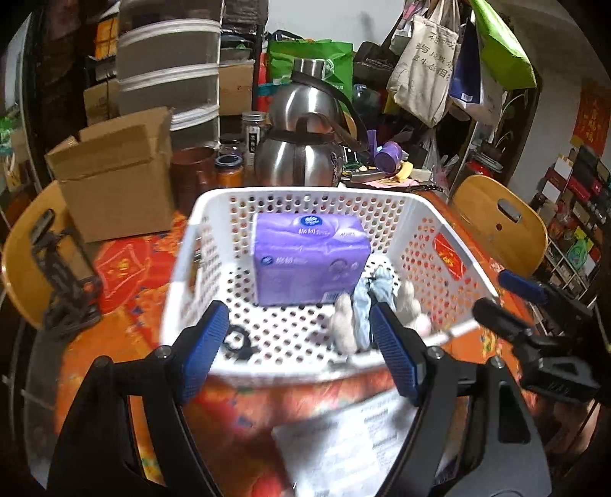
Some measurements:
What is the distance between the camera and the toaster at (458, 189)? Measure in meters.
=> no toaster visible
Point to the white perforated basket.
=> (290, 198)
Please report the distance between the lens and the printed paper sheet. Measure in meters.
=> roughly 0.139 m
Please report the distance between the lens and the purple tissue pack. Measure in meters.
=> roughly 0.227 m
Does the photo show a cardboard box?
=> yes
